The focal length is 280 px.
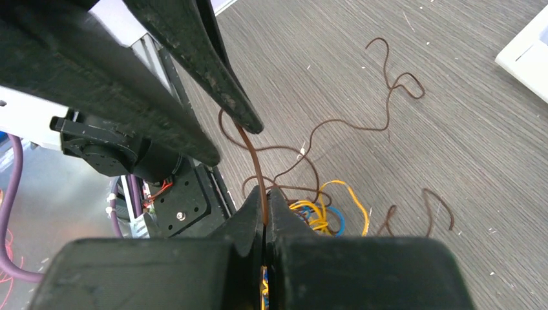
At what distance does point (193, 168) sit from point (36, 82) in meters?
0.301

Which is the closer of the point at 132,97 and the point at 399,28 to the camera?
the point at 132,97

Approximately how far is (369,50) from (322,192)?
0.186 metres

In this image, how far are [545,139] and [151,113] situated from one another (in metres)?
0.312

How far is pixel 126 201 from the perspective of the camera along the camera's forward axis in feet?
1.290

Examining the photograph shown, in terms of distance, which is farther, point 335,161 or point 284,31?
point 284,31

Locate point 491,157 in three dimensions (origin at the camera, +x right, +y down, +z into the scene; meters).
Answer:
(0.198, -0.001, 0.248)

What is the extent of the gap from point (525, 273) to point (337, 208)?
0.150 meters

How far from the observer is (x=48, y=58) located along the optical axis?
66mm

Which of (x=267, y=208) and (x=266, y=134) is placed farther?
(x=266, y=134)

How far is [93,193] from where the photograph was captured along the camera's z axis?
426 mm

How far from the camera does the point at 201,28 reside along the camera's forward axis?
78 millimetres

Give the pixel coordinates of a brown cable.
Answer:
(259, 172)

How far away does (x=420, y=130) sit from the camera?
28.1 cm

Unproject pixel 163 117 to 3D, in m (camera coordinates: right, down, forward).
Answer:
(-0.035, -0.013, 0.090)

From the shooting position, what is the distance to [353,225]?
0.889ft

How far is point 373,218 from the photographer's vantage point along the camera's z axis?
0.874 feet

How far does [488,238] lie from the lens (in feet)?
0.745
